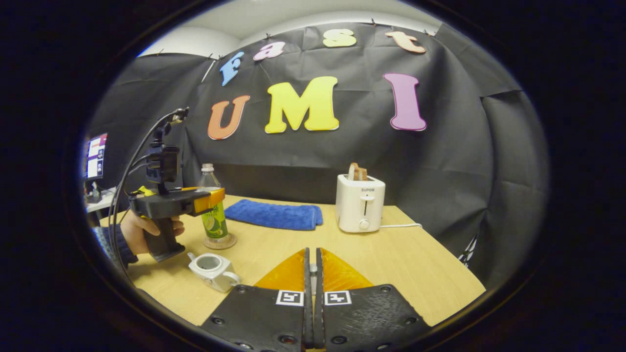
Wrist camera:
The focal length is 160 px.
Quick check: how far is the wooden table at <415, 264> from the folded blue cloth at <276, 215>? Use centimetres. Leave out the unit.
44.5
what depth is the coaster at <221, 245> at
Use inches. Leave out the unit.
12.0
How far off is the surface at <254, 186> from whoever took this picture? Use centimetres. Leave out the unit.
71.8
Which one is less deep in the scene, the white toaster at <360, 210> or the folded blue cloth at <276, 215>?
white toaster
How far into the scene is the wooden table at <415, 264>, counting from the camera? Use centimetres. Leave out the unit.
23.1
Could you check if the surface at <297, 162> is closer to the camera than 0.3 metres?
No
